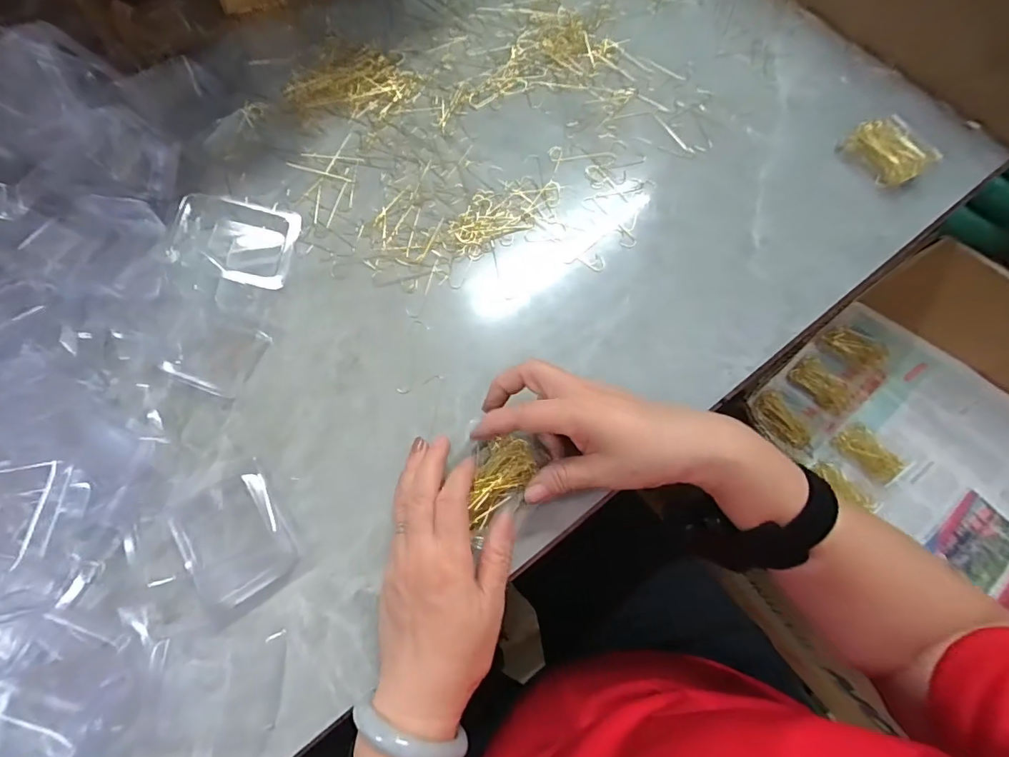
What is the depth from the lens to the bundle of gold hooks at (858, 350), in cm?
61.7
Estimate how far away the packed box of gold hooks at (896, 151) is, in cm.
43.7
